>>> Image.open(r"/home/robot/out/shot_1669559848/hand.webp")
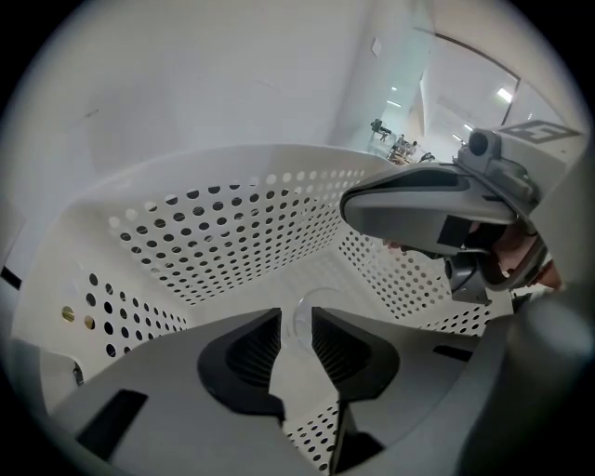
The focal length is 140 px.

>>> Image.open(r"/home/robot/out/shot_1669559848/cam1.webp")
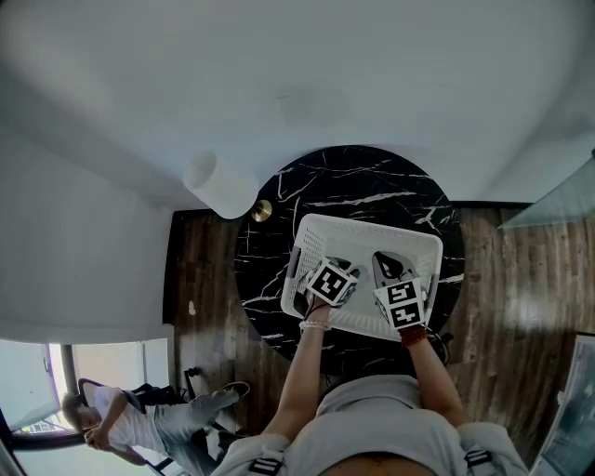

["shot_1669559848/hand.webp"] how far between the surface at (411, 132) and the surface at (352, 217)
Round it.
Approximately 366 cm.

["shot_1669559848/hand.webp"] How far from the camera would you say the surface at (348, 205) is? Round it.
Approximately 8 cm.

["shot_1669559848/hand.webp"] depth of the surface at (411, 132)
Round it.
Approximately 197 cm.

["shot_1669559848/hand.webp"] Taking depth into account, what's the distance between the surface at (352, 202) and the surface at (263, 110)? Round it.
Approximately 49 cm.

